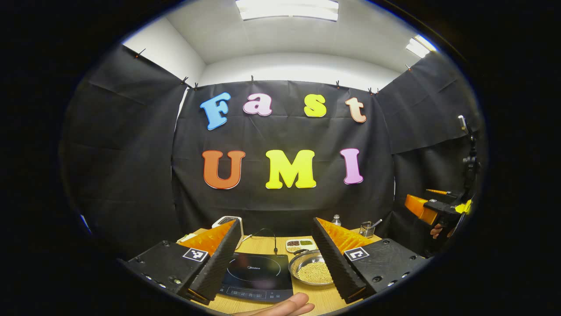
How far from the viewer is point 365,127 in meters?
0.936

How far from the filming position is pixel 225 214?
2.667 feet

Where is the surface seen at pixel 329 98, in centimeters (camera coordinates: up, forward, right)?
(57.8, 98.9, 42.0)

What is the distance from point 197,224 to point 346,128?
4.488 ft

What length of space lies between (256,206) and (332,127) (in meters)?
0.811

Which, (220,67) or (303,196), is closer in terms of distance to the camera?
(303,196)

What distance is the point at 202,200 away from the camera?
81.5 centimetres

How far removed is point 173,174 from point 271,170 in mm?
720

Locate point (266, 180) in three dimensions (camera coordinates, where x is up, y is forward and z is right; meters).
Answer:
(-0.143, 0.879, -0.075)

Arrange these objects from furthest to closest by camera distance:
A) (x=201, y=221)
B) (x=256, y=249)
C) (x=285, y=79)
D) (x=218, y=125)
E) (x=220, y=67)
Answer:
(x=220, y=67)
(x=285, y=79)
(x=218, y=125)
(x=201, y=221)
(x=256, y=249)

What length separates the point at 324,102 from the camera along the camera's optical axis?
3.229ft

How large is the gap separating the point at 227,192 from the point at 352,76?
190.3 cm

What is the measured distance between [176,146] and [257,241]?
90.5 centimetres

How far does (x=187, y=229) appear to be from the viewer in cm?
75.0

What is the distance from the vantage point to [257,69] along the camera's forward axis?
1.255 meters

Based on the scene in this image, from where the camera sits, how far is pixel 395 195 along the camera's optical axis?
0.746m

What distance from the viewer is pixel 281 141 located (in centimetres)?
93.4

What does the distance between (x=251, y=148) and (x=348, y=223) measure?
2.944 ft

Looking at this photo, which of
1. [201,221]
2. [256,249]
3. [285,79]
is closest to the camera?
[256,249]

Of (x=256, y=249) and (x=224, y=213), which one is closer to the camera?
(x=256, y=249)

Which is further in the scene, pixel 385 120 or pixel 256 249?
pixel 385 120

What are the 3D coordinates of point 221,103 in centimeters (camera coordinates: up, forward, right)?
(52.0, 96.8, -45.5)

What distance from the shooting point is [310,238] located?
671 millimetres
